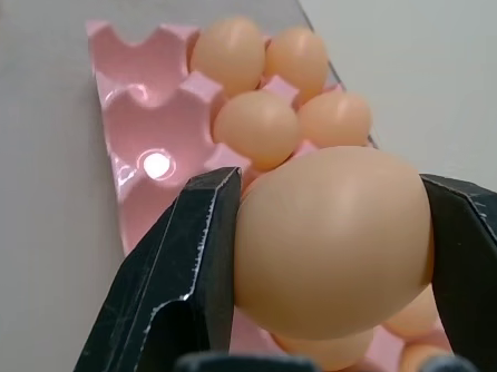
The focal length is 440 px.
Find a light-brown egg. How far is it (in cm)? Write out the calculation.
Position in the image: (332, 240)
Opposite edges: (235, 243), (429, 243)
Size in pixels = 429 - 235 = 194 px
Real size: about 3.8 cm
Depth = focal length * real size / size in pixels = 440 * 3.8 / 194 = 8.6 cm
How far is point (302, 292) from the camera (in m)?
0.080
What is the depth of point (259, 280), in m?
0.082
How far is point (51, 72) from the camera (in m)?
0.215
